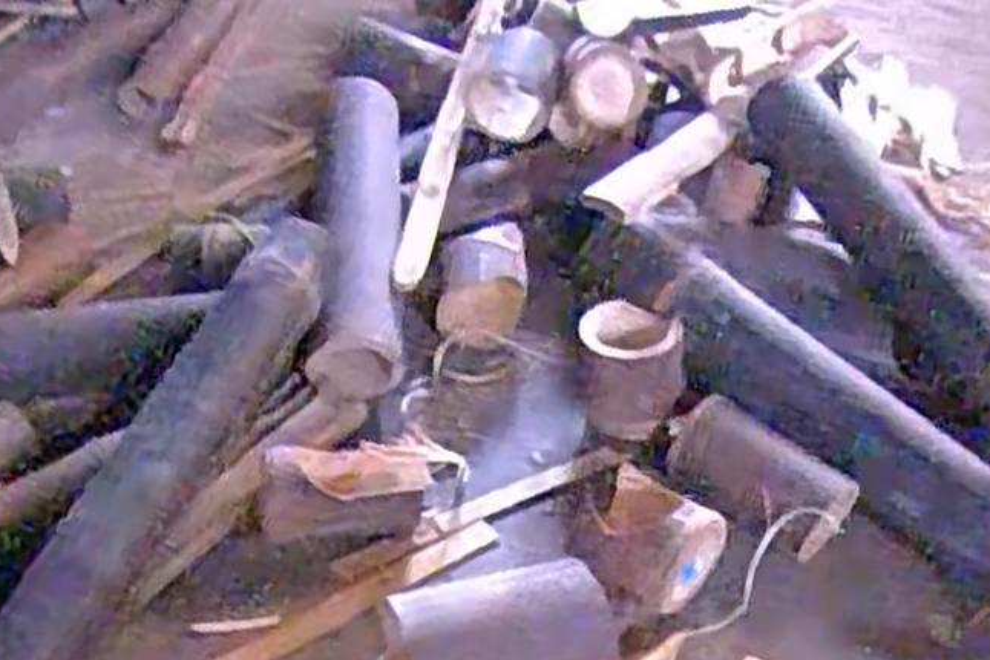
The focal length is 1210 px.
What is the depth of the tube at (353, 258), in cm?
103.5
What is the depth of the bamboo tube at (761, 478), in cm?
87.7
